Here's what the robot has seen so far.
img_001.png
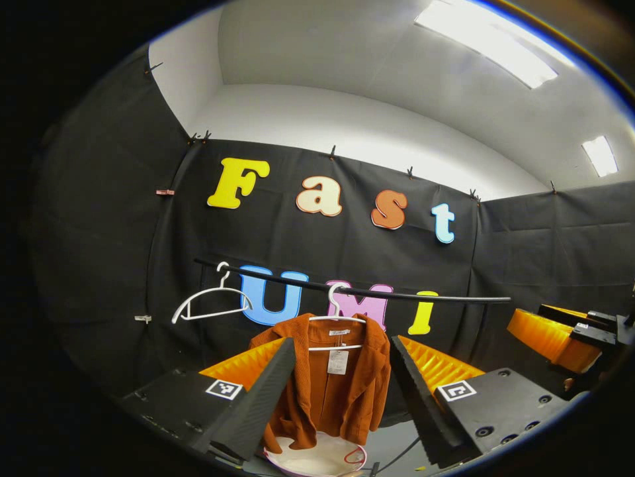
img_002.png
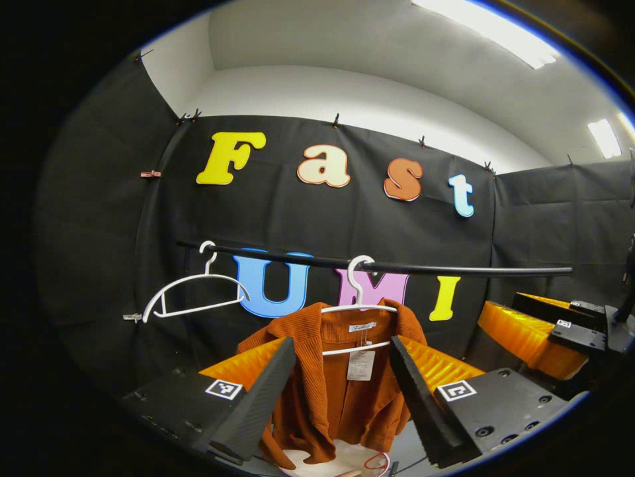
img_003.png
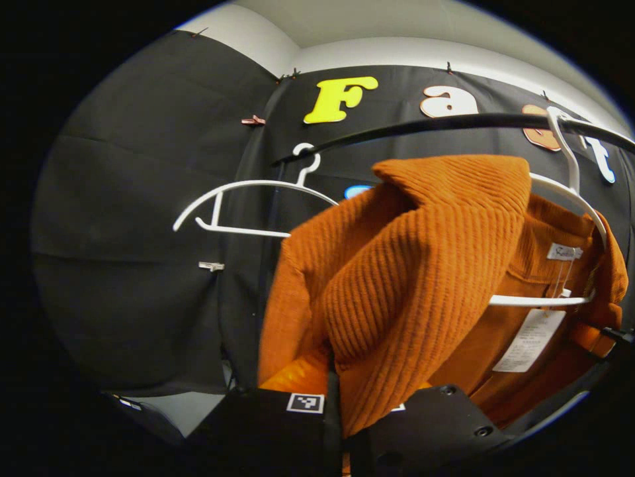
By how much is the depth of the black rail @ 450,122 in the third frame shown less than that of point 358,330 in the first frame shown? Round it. 0.30 m.
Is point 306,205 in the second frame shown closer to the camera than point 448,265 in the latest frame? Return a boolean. False
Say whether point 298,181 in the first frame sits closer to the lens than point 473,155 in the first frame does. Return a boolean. True
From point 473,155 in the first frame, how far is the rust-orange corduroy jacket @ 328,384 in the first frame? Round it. 2.46 m.
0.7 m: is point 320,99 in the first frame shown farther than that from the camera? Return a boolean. True
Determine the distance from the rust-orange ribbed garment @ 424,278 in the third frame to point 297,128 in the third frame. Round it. 0.84 m.
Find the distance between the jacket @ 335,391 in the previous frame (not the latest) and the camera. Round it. 0.30 m.
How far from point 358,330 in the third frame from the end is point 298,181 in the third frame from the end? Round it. 0.83 m.
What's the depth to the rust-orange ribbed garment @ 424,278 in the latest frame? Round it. 0.06 m.
